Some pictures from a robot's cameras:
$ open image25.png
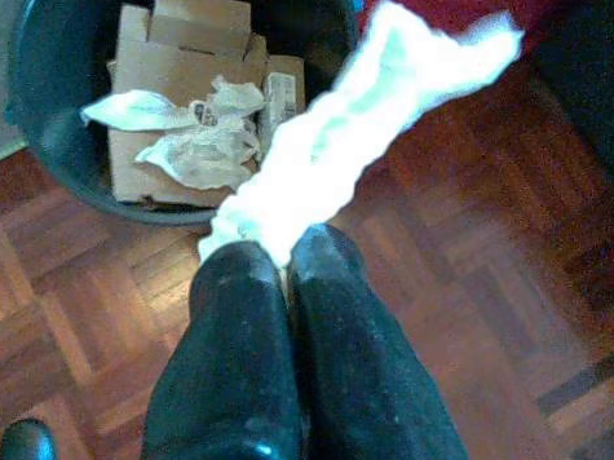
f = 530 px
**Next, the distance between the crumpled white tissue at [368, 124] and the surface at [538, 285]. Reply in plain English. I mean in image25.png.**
My estimate is 27.3 inches.

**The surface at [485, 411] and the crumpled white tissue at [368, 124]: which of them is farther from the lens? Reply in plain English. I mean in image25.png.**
The surface at [485, 411] is the more distant one.

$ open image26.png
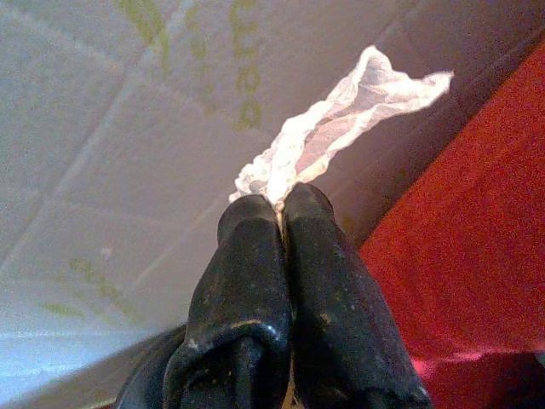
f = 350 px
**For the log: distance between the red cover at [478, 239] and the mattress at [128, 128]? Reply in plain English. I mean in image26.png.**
~8.3 inches

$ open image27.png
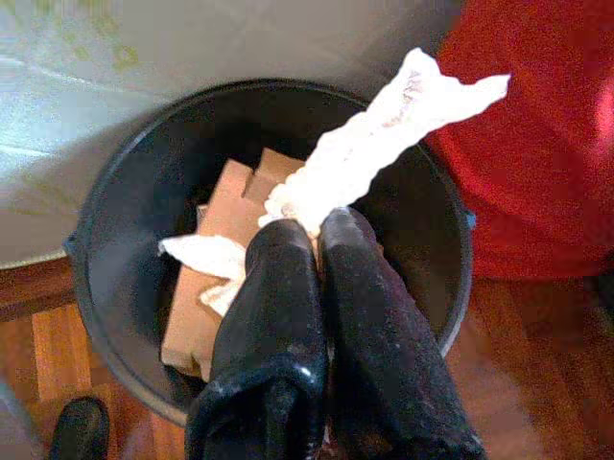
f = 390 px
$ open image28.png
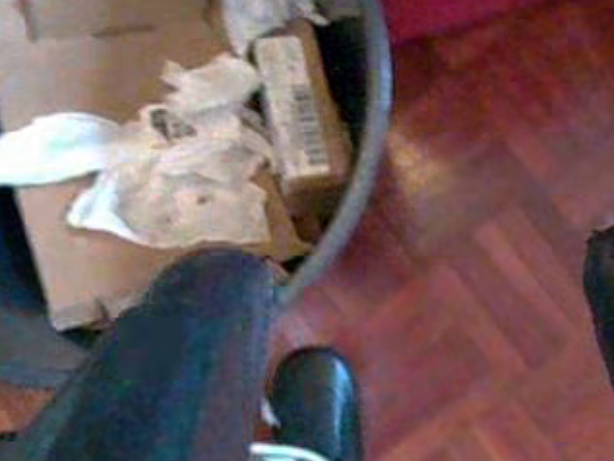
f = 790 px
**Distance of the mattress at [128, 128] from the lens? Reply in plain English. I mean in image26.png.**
7.5 inches from the camera.

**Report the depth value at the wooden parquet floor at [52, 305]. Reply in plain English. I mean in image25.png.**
The wooden parquet floor at [52, 305] sits about 26.5 inches away.

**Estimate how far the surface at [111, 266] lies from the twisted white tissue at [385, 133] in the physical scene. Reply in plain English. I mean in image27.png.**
Around 11.6 inches, point to point.

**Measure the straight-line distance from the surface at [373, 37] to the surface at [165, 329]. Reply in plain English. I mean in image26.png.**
16.4 inches or so.

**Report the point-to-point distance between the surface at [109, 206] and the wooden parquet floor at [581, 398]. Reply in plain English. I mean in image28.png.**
Best guess: 15.6 inches.

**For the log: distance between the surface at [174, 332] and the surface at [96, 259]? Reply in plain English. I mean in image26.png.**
It comes to 9.3 inches.

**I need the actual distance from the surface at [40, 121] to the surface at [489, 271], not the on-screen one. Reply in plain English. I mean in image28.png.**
Best guess: 13.9 inches.

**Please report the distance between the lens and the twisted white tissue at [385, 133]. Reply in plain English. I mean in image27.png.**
I'd estimate 4.2 inches.

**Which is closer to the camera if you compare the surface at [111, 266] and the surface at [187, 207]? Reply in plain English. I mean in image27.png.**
The surface at [111, 266], I think.

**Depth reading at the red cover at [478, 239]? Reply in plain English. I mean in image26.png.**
Roughly 7.9 inches from the viewpoint.

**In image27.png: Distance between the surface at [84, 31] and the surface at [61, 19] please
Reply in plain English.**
Just about 0.5 inches.

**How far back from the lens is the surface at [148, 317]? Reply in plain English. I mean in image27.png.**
14.4 inches or so.

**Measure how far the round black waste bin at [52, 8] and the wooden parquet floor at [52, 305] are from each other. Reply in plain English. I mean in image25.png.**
Straight line: 15.1 inches.

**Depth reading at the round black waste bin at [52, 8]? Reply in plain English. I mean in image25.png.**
18.3 inches from the camera.

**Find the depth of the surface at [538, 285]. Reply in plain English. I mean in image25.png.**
Approximately 28.6 inches.

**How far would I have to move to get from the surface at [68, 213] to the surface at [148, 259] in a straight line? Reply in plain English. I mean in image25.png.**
Roughly 5.1 inches in a straight line.

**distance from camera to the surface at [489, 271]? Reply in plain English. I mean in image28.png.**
Its depth is about 25.1 inches.

